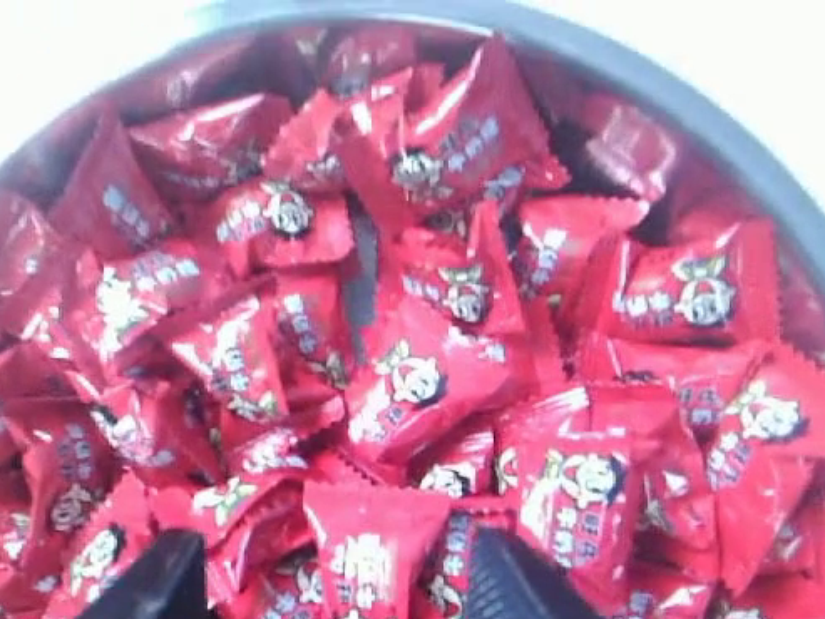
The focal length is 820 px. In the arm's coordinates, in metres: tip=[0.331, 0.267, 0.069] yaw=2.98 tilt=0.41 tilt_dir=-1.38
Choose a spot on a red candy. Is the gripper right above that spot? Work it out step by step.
Red candy: at (375, 531)
Going straight down, the gripper lands at: (370, 529)
Gap right in the picture: about 0.001 m
Gap up in the picture: about -0.001 m
Picture right, in the arm's axes = (cos(yaw), sin(yaw)) = (cos(2.98), sin(2.98)) = (-0.987, 0.161)
Picture up, in the arm's axes = (-sin(yaw), cos(yaw)) = (-0.161, -0.987)
Move = gap right * picture right + gap up * picture up = 0.001 * (-0.987, 0.161) + (-0.001) * (-0.161, -0.987) = (-0.001, 0.001) m
Target = tip + move = (0.331, 0.267) + (-0.001, 0.001) = (0.330, 0.268) m
Length of the move = sqrt((-0.001)^2 + 0.001^2) = 0.001 m
Lined up (within 0.02 m)? 0.001 < 0.02, so yes
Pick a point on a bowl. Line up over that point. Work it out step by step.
Bowl: at (666, 134)
Going straight down, the gripper lands at: (370, 529)
Gap right in the picture: about 0.059 m
Gap up in the picture: about 0.083 m
Picture right, in the arm's axes = (cos(yaw), sin(yaw)) = (cos(2.98), sin(2.98)) = (-0.987, 0.161)
Picture up, in the arm's axes = (-sin(yaw), cos(yaw)) = (-0.161, -0.987)
Move = gap right * picture right + gap up * picture up = 0.059 * (-0.987, 0.161) + 0.083 * (-0.161, -0.987) = (-0.072, -0.072) m
Target = tip + move = (0.331, 0.267) + (-0.072, -0.072) = (0.259, 0.195) m
Length of the move = sqrt((-0.072)^2 + (-0.072)^2) = 0.102 m
Lined up to begin with (within 0.02 m)? 0.102 >= 0.02, so no
